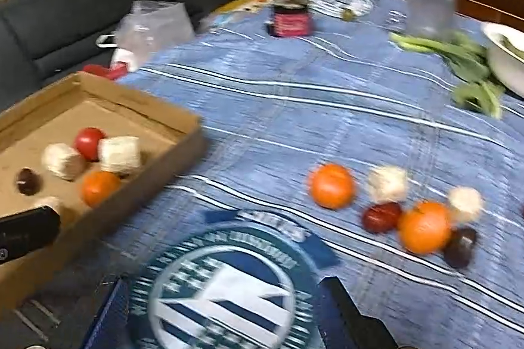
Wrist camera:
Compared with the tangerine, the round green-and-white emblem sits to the left in the photo.
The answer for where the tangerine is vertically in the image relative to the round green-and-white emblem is up.
